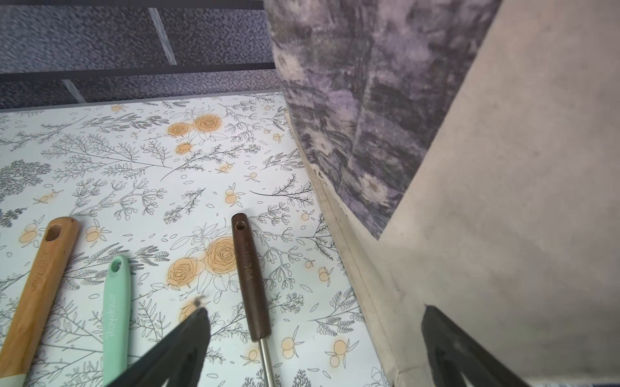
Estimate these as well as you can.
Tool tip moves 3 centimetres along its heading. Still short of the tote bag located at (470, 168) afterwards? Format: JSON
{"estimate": false}
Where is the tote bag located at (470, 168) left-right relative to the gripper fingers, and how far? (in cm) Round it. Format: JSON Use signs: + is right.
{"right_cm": 6}
